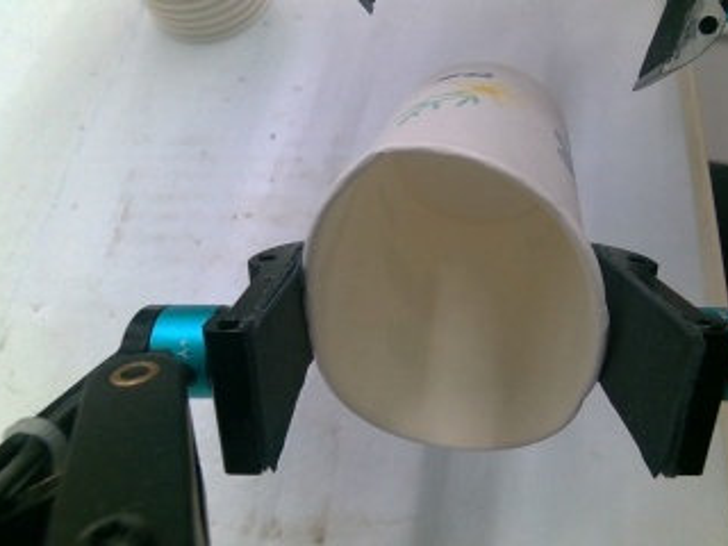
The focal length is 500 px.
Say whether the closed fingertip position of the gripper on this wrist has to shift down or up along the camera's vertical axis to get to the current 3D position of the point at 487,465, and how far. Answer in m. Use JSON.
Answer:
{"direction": "down", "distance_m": 0.063}

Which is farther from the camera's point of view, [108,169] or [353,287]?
[108,169]

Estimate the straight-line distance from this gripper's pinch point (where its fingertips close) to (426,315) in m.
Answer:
0.005

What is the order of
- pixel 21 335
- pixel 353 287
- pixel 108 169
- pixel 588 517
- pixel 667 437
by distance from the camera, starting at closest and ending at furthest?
1. pixel 667 437
2. pixel 353 287
3. pixel 588 517
4. pixel 21 335
5. pixel 108 169

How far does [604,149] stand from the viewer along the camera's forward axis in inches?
8.78

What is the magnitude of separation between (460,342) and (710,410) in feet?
0.168

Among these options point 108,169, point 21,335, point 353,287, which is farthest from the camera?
point 108,169

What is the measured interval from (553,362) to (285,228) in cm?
16.0

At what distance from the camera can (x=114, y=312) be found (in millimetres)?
225

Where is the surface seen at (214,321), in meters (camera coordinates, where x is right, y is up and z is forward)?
(-0.022, -0.007, 0.077)

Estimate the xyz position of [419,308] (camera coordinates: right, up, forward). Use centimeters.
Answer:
(1.3, -0.8, 11.5)

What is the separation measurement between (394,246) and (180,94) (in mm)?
206

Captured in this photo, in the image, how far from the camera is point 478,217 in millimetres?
139

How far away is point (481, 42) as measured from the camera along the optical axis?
260 mm

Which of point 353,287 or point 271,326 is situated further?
point 353,287

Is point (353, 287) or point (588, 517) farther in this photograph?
point (588, 517)

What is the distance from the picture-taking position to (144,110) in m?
0.273

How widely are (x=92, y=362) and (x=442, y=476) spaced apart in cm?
15.2

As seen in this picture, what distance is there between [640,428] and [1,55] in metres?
0.378

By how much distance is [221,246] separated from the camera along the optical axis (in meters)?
0.231

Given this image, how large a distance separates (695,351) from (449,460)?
0.128 metres

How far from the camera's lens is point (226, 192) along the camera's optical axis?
0.243 meters

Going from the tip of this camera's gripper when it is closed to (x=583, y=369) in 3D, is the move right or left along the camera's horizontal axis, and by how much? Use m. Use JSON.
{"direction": "right", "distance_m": 0.021}

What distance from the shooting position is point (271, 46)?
280mm

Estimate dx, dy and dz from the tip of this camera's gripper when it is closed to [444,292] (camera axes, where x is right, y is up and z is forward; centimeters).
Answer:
(0.1, 0.3, 0.7)

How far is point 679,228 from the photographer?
0.202 metres

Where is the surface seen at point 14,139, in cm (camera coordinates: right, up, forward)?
(-18.6, 7.1, 27.7)
